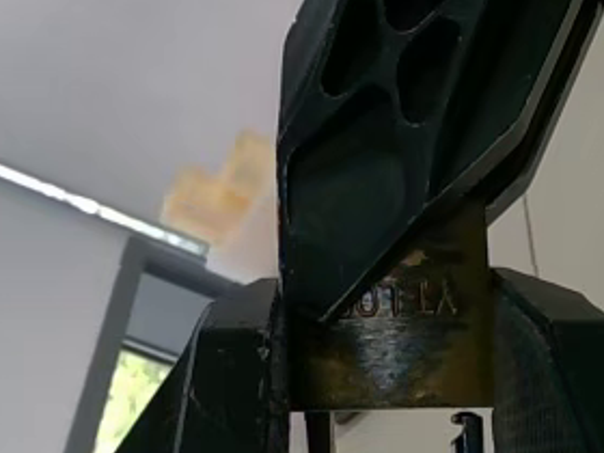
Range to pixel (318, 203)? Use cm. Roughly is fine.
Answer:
The depth is 9 cm.
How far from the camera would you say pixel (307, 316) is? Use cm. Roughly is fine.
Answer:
9 cm, roughly.
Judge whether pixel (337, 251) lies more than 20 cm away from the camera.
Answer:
No
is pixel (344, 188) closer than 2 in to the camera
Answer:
No
